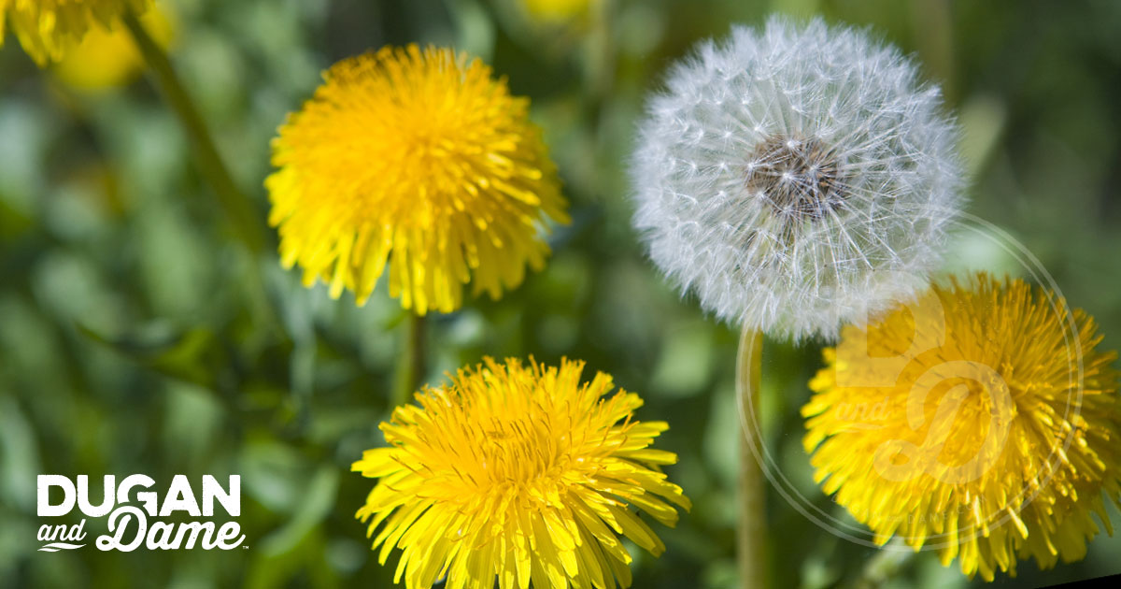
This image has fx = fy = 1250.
The dandelion seed @ (795, 179) and the yellow dandelion flower @ (414, 179) sit about 5.3 centimeters from each other.
The depth of the yellow dandelion flower @ (414, 179) is 17.6 centimeters.
The depth of the seed head center @ (796, 176) is 16.4 centimeters.
The dandelion seed @ (795, 179) lies at roughly 16.4 centimeters from the camera.
Relative to the camera, point (625, 308) is deeper than point (915, 193) by 7.3 centimeters.
distance from point (931, 347) to the seed head center @ (796, 176) is roughly 2.9 centimeters
